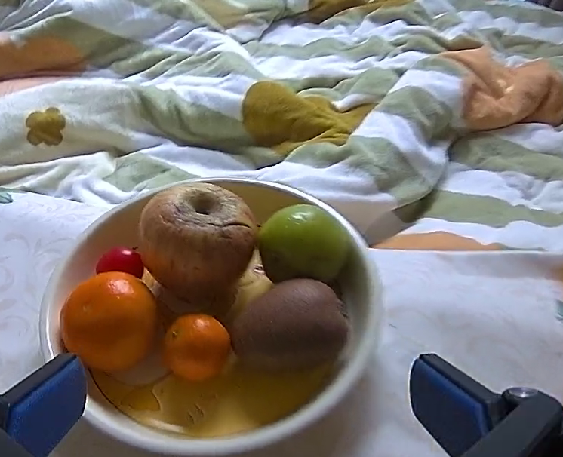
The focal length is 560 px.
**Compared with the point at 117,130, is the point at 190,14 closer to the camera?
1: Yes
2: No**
2

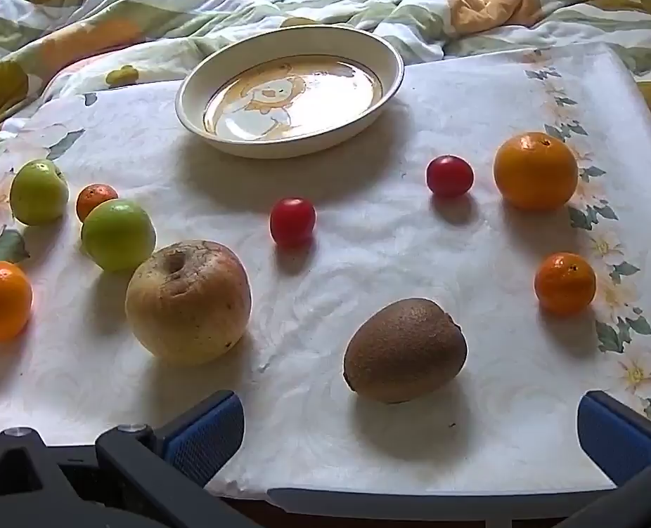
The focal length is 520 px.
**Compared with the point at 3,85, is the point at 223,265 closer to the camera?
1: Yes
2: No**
1

